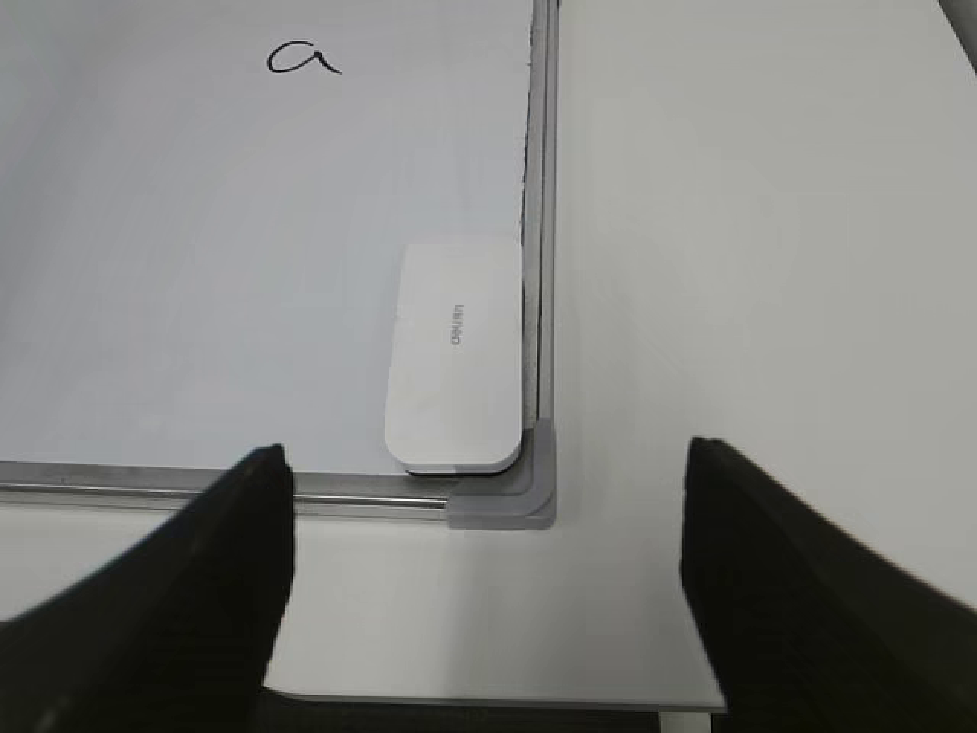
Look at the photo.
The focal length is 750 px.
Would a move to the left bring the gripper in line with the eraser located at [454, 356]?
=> Yes
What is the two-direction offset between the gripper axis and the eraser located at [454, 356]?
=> Go 1.1 cm to the left and 7.9 cm down.
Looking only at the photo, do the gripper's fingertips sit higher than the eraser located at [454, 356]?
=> No.
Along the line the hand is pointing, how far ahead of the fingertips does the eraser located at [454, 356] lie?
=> 21.5 cm along the approach axis.
